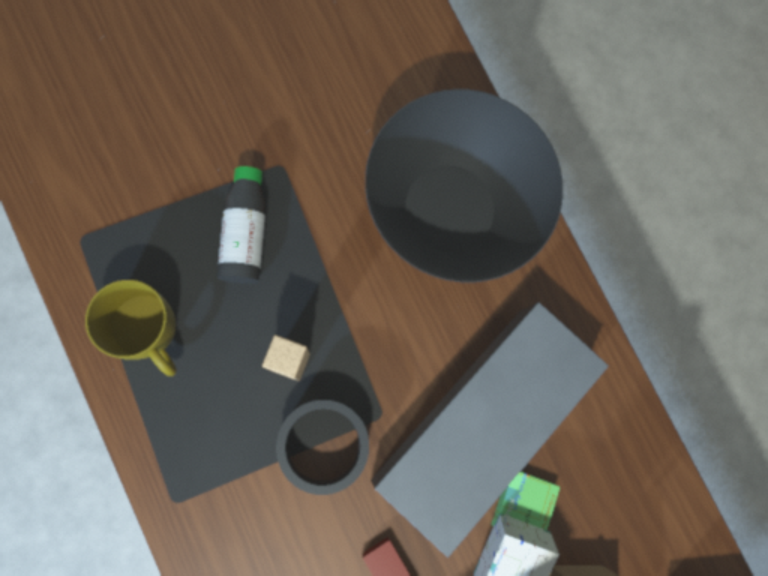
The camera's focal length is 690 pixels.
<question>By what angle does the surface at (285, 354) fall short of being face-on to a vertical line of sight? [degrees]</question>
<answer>0°</answer>
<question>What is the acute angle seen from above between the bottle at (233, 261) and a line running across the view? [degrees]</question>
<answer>87°</answer>
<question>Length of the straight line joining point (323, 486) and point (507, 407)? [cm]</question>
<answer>20.1cm</answer>
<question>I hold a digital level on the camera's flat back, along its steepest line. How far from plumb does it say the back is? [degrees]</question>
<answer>80°</answer>
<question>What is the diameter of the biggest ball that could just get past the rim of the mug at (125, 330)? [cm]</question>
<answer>7.4cm</answer>
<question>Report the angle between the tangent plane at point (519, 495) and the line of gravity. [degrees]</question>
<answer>90°</answer>
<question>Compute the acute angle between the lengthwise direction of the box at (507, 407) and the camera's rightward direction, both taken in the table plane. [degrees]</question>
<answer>47°</answer>
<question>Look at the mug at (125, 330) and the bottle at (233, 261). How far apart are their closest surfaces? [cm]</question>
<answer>5.7cm</answer>
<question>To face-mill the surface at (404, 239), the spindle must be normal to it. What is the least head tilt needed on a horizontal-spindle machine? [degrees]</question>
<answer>32°</answer>
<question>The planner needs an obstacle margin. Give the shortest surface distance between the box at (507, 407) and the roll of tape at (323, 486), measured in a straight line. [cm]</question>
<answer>1.7cm</answer>
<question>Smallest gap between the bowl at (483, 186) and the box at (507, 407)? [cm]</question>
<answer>4.5cm</answer>
